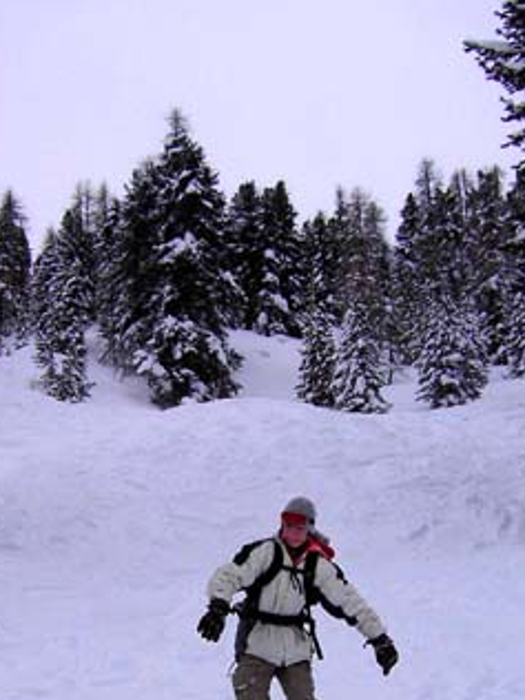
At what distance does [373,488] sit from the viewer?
1806cm

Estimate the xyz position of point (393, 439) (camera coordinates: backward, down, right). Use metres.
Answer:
(-21.27, 2.26, 3.28)

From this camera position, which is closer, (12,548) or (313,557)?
(313,557)

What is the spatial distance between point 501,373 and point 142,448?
4034 centimetres

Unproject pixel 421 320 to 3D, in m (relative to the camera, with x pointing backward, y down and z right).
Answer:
(-53.09, -1.79, 9.85)

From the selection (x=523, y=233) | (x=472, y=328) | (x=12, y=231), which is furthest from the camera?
(x=12, y=231)

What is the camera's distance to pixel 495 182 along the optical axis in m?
75.9

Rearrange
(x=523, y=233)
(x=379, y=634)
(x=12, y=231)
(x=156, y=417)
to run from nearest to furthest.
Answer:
(x=379, y=634) < (x=523, y=233) < (x=156, y=417) < (x=12, y=231)

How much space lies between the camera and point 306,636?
615 centimetres

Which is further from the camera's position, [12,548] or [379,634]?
[12,548]

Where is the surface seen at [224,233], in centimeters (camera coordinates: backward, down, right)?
(-4023, -534, -175)

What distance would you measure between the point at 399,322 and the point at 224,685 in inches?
2206

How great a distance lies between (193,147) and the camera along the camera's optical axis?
1531 inches

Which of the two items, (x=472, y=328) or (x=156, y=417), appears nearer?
(x=156, y=417)

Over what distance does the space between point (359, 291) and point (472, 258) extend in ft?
63.5

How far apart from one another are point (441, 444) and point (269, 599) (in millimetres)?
15463

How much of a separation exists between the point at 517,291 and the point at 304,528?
933 centimetres

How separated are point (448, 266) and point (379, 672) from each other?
187 ft

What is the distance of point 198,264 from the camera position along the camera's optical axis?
36.5m

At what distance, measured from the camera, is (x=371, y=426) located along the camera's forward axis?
22.5m

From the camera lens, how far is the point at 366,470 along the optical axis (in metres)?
19.1

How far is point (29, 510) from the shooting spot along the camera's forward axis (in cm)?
1695

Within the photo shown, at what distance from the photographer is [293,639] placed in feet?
19.7
